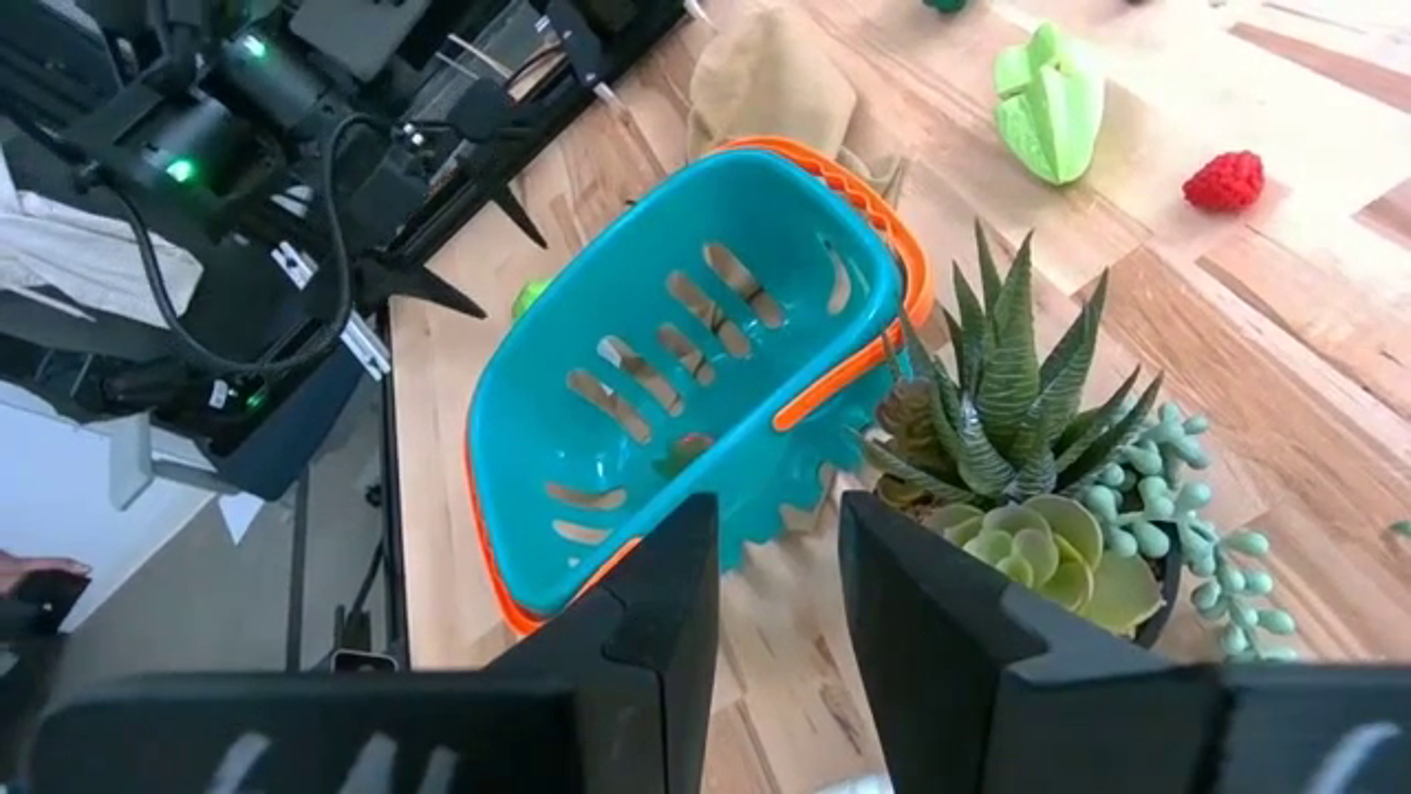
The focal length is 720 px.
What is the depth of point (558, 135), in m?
0.670
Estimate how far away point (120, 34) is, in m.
0.366
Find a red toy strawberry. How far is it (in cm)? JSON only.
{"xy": [1222, 188], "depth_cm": 29.0}
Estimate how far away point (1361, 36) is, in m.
0.297
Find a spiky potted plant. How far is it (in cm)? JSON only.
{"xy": [1037, 477], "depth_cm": 21.3}
